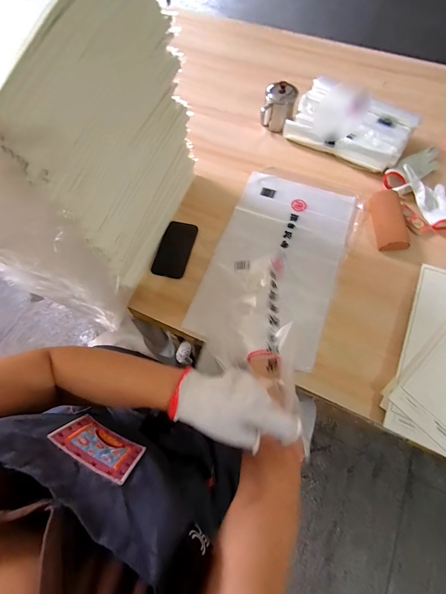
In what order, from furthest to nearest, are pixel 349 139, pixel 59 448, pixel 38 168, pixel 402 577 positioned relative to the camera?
pixel 402 577, pixel 349 139, pixel 38 168, pixel 59 448

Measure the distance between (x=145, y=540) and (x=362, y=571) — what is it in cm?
131.7

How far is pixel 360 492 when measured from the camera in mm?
1186

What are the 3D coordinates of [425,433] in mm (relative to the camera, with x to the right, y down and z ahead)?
(351, 238, 493)

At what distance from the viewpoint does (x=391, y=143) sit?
2.311ft

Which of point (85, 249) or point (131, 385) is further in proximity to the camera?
point (85, 249)

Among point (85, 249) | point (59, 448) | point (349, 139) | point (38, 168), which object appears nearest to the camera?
point (59, 448)

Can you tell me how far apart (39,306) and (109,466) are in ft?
5.137

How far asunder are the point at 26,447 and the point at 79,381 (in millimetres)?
113

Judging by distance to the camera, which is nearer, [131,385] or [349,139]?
[131,385]

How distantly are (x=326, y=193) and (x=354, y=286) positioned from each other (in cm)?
27.3

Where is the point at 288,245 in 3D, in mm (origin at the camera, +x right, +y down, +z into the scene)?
(157, -123, 681)

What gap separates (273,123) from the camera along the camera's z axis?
0.832 metres

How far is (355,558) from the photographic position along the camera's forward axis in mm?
1073

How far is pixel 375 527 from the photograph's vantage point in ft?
3.704

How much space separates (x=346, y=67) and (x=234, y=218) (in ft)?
2.312

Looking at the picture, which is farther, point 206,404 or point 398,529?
point 398,529

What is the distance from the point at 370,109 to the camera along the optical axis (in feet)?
2.389

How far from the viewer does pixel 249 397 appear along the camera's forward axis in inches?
11.82

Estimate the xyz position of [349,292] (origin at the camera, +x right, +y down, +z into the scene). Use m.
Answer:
(0.278, -0.010, 0.625)

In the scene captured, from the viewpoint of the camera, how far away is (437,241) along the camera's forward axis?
671mm

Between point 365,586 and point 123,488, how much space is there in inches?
52.56

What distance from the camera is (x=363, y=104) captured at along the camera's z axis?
28.77 inches
